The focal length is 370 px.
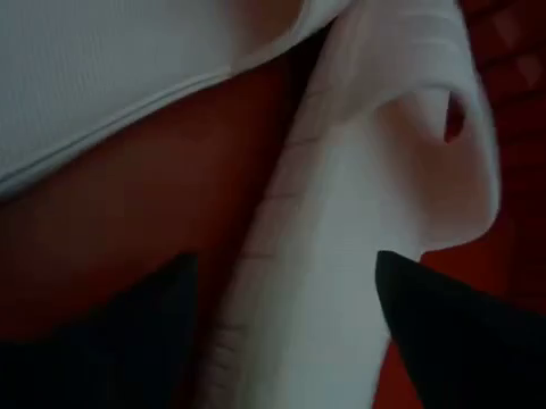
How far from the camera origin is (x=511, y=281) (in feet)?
0.91

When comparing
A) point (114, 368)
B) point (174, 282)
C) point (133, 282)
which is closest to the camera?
point (114, 368)

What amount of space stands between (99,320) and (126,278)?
49mm

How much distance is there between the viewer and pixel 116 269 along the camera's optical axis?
10.8cm

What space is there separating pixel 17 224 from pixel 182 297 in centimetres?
4.9

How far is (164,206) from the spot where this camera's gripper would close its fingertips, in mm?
46

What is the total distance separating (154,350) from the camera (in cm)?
7.0

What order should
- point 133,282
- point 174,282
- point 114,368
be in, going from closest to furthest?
point 114,368, point 174,282, point 133,282

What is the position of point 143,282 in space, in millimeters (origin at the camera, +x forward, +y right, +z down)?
(81, -29, 18)

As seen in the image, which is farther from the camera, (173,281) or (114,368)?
(173,281)

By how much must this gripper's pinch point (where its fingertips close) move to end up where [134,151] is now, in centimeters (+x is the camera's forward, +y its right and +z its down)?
(0.4, -4.8, -3.7)

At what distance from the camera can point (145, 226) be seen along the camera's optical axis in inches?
4.50

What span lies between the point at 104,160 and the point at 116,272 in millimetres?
34

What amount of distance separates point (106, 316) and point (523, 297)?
292 mm

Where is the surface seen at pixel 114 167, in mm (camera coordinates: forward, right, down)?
(110, -48, -11)

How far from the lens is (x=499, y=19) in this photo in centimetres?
20.2

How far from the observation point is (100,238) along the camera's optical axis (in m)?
0.11

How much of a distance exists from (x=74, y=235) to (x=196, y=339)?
0.168 ft

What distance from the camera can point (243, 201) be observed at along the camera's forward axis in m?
0.14

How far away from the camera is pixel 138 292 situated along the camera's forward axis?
0.07 metres

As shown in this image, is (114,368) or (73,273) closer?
(114,368)

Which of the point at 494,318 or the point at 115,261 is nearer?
the point at 494,318

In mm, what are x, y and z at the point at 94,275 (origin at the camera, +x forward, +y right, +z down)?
(104, -52, 21)

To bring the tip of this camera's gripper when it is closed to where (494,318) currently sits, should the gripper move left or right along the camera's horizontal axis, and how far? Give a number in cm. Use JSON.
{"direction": "right", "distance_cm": 3.5}

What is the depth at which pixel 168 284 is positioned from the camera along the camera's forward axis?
0.08 meters
